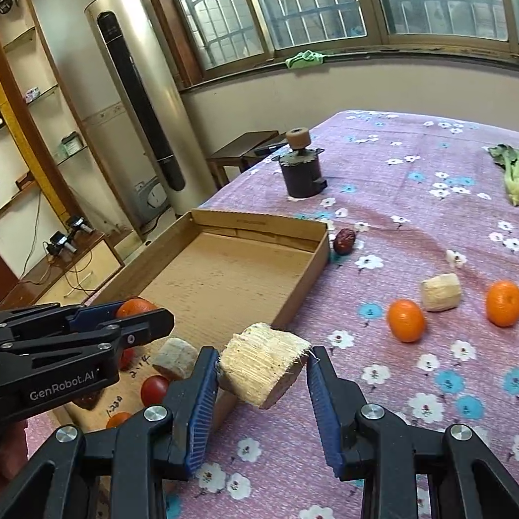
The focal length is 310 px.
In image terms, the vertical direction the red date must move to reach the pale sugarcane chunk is down.
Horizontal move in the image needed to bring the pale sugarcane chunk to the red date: right.
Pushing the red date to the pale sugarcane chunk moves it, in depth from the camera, closer
